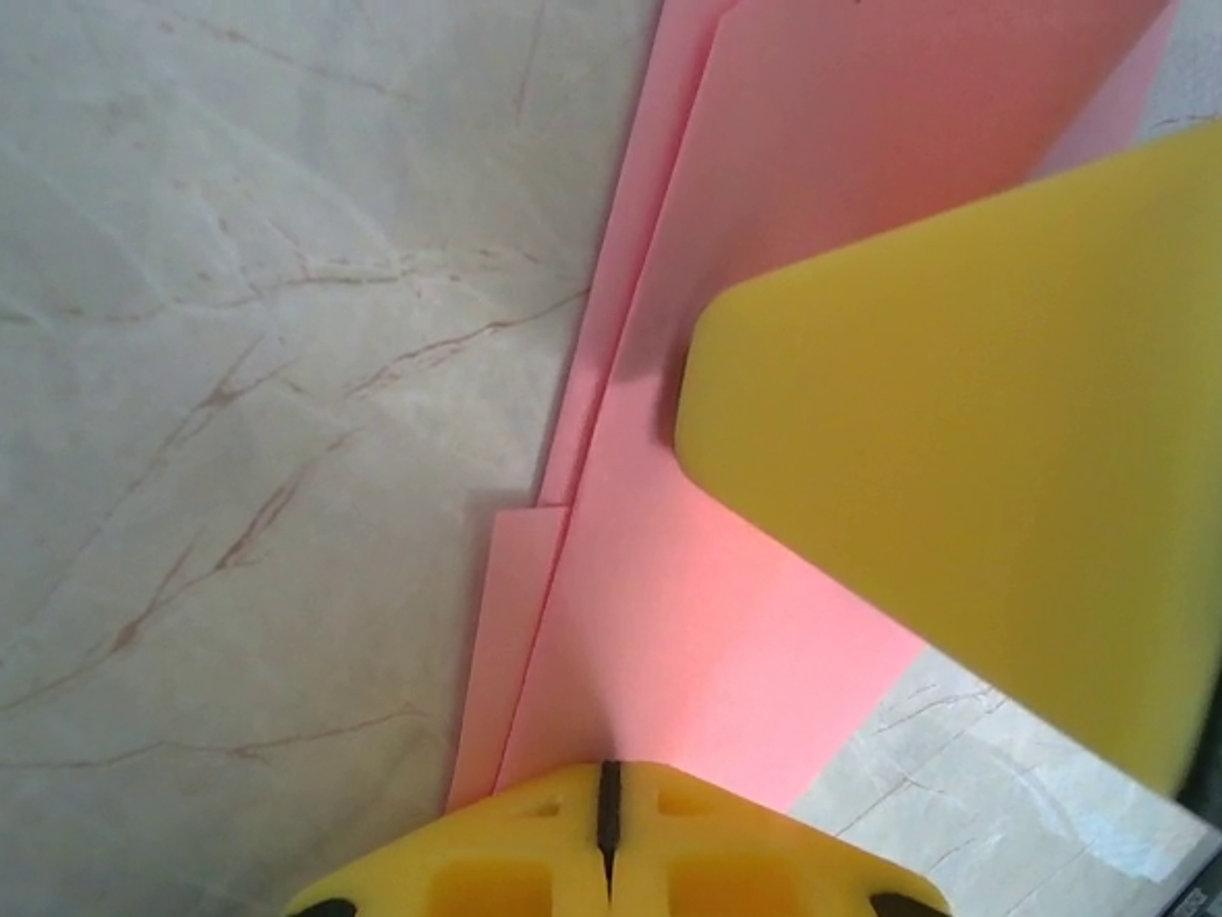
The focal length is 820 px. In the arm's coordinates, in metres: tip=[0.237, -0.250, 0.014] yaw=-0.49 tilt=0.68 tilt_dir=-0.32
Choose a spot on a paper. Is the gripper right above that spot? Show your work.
Paper: pixel (698, 652)
Where the gripper would land: (596, 799)
Error right in the picture: about 0.015 m
Error up in the picture: about 0.014 m
Picture right, in the arm's axes = (cos(yaw), sin(yaw)) = (cos(-0.49), sin(-0.49)) = (0.882, -0.471)
Picture up, in the arm's axes = (-sin(yaw), cos(yaw)) = (0.471, 0.882)
Move = error right * picture right + error up * picture up = 0.015 * (0.882, -0.471) + 0.014 * (0.471, 0.882) = (0.020, 0.005) m
Goal = tip + move = (0.237, -0.250) + (0.020, 0.005) = (0.257, -0.245) m
Distance to move = sqrt(0.020^2 + 0.005^2) = 0.021 m
Lined up (within 0.02 m)? 0.021 >= 0.02, so no
